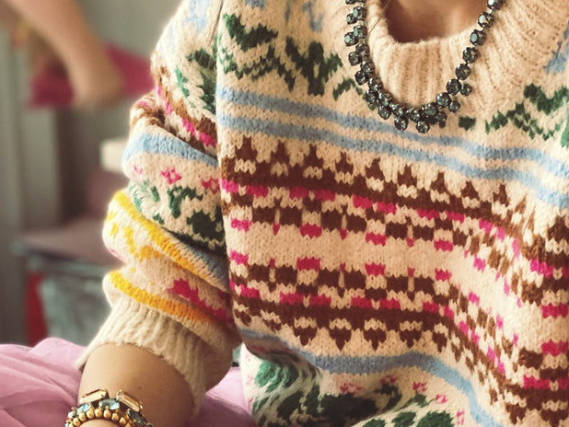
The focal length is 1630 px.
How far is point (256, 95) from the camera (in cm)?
108.8
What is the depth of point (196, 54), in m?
1.14
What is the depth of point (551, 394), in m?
1.04
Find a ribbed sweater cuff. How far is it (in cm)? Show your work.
Location: (162, 347)
Edge pixels: (107, 319), (223, 376)
Span in the image = sqrt((223 - 107)^2 + (376 - 319)^2) = 129 px
Actual span ≈ 9.2 cm
Distance from the camera = focal length * actual span / span in the image = 1630 * 9.2 / 129 = 116.2 cm
